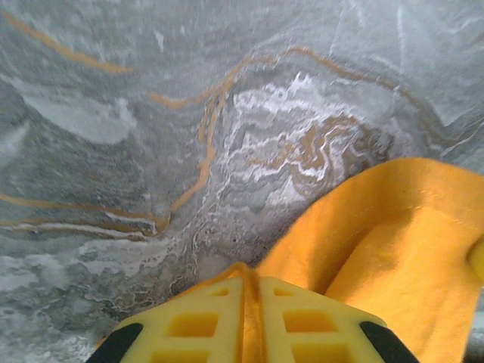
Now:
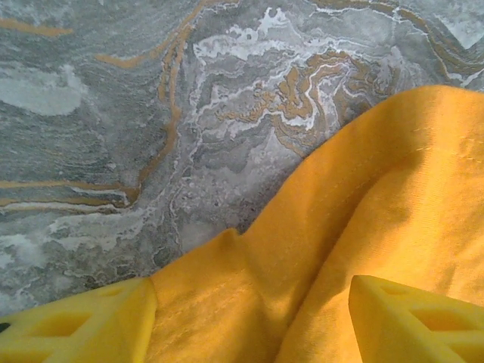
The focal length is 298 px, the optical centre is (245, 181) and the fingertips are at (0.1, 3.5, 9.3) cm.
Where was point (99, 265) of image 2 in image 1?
[119, 290]
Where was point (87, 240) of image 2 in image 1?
[112, 265]
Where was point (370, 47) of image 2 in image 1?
[374, 115]
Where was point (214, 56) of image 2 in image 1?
[249, 108]
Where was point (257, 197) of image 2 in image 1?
[270, 236]
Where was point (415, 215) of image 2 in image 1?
[402, 265]
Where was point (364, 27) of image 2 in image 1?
[371, 99]
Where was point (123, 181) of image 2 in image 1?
[155, 211]
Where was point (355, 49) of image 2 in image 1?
[363, 116]
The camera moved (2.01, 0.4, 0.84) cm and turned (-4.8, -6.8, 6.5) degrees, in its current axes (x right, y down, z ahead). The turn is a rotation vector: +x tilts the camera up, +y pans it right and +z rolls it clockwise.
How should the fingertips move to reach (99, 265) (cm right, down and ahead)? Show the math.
Same point in image 1: (119, 290)
Lens distortion: small
Corrected for the turn = (119, 290) rotated by (4.8, 6.8, -6.5) degrees = (172, 270)
Shift in x = 172 - 99 = 73 px
Pixels from centre = 172 - 245 = -73 px
Depth = (focal length · move right - pixels from centre · move ahead) / shift = (298 · 2.01 - (-73) · 0.84) / 73 = (598.98 - (-61.32)) / 73 = 660.3 / 73 = 9.0 cm
Right of the camera = (x - centre x) · depth / focal length = (99 - 245) · 9.0 / 298 = -4.4 cm
Down from the camera = (y - centre y) · depth / focal length = (265 - 181) · 9.0 / 298 = 2.5 cm
From the fingertips = (right, down, depth) - fingertips = (-4.4, 2.5, 9.0) - (0.1, 3.5, 9.3) = (-4.5, -1.0, -0.3) cm
Between the fingers? maybe
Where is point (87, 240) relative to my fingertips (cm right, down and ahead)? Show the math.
Same point in image 1: (112, 265)
Lens distortion: small
Corrected for the turn = (112, 265) rotated by (4.8, 6.8, -6.5) degrees = (163, 247)
Shift in x = 163 - 87 = 76 px
Pixels from centre = 163 - 245 = -82 px
Depth = (focal length · move right - pixels from centre · move ahead) / shift = (298 · 2.01 - (-82) · 0.84) / 76 = (598.98 - (-68.88)) / 76 = 667.86 / 76 = 8.8 cm
Right of the camera = (x - centre x) · depth / focal length = (87 - 245) · 8.8 / 298 = -4.7 cm
Down from the camera = (y - centre y) · depth / focal length = (240 - 181) · 8.8 / 298 = 1.7 cm
From the fingertips = (right, down, depth) - fingertips = (-4.7, 1.7, 8.8) - (0.1, 3.5, 9.3) = (-4.8, -1.8, -0.5) cm
Between the fingers? no
